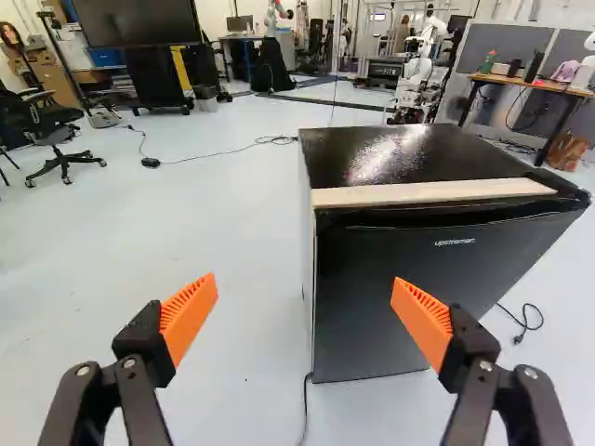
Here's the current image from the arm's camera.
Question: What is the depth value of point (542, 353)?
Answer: Its depth is about 92.5 cm.

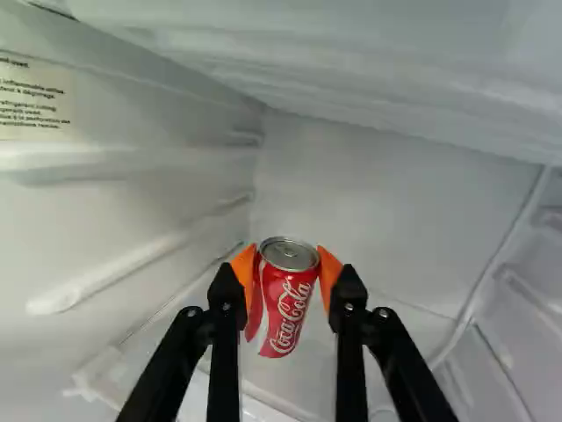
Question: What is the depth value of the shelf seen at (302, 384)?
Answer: Its depth is about 32.7 cm.

